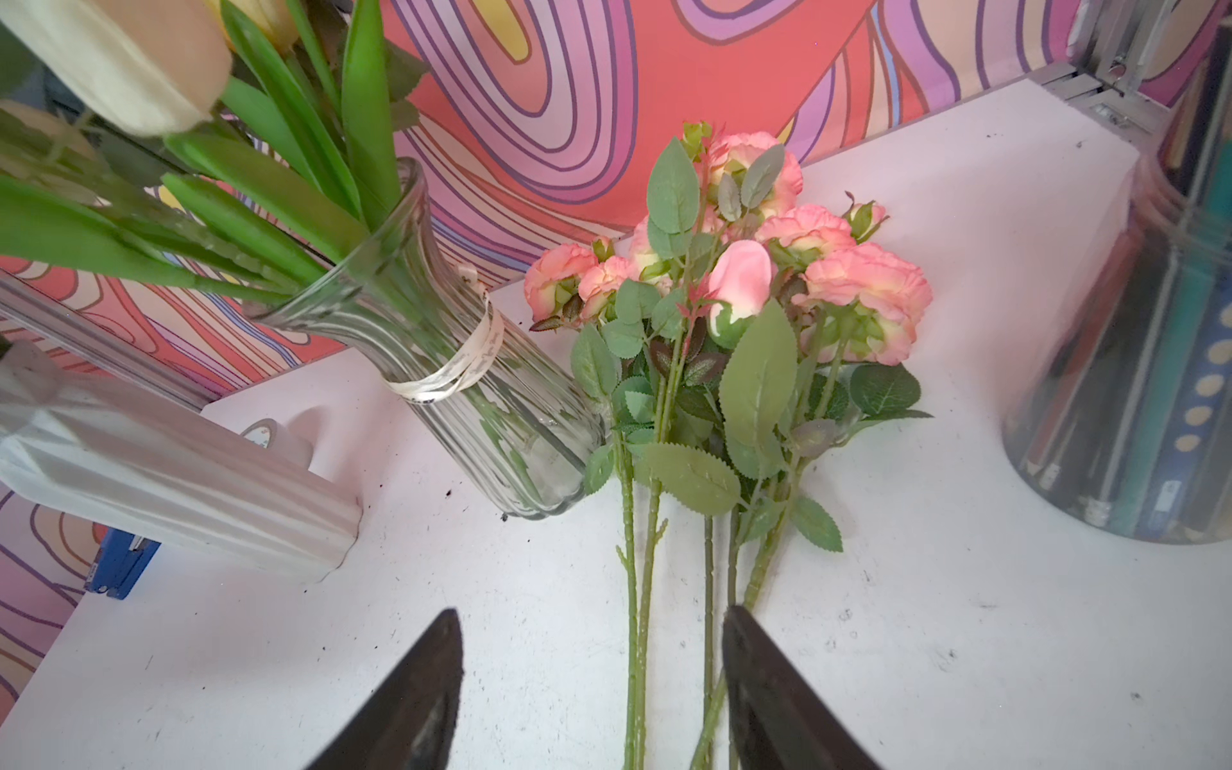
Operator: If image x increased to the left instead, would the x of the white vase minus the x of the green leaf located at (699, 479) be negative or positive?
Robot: positive
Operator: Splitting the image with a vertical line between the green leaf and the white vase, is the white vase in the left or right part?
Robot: left
